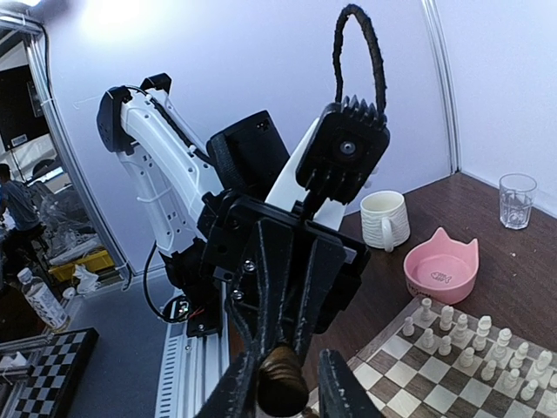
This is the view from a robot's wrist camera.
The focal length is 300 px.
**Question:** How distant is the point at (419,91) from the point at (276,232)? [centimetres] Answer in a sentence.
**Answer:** The distance of the point at (276,232) from the point at (419,91) is about 75.7 centimetres.

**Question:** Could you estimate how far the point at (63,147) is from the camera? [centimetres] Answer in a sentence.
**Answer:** The distance from the camera to the point at (63,147) is 58.0 centimetres.

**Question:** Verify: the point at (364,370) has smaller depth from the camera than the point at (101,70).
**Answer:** Yes.

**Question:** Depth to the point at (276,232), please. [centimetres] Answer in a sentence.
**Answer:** The distance from the camera to the point at (276,232) comes out to 15.6 centimetres.

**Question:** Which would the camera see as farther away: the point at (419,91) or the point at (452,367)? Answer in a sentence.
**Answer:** Seen from the camera, of the point at (419,91) and the point at (452,367) the further one is the point at (419,91).

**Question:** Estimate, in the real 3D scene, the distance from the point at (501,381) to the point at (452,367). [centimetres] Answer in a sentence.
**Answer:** As the crow flies, the point at (501,381) to the point at (452,367) is 6.7 centimetres.

